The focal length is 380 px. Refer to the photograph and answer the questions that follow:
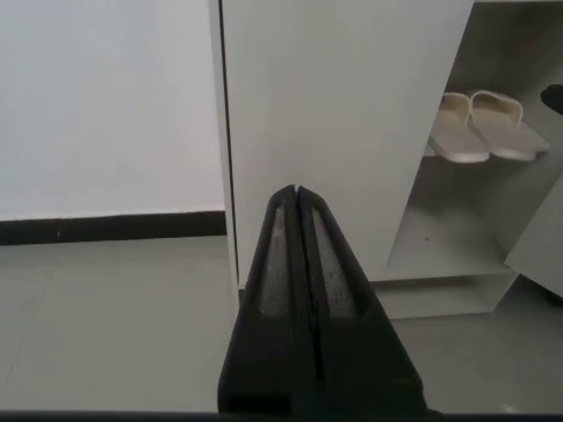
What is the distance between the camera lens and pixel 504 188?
30.48 inches

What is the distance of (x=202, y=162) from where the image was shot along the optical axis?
33.82 inches

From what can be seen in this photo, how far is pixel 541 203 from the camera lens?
67.3 cm

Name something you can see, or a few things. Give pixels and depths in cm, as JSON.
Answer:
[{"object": "cream slippers", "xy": [487, 124], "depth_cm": 66.1}]

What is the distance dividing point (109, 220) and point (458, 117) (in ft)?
2.590

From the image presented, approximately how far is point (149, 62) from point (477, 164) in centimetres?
72.1

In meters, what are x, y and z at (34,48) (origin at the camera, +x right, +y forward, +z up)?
(-0.439, 0.664, 0.289)

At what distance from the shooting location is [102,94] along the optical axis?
2.396 ft

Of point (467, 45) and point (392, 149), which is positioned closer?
point (392, 149)

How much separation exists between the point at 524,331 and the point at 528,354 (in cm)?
5.7

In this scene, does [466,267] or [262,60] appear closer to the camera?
[262,60]

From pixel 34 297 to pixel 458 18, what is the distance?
37.52 inches

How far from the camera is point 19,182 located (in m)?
0.835

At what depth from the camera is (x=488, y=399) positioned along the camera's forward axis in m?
0.736

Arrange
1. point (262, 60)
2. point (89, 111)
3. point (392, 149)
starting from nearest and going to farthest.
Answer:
1. point (262, 60)
2. point (392, 149)
3. point (89, 111)

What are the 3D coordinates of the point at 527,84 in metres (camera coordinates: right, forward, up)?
(0.440, 0.703, 0.226)

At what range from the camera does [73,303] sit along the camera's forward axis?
838mm

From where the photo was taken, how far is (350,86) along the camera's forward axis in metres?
0.452
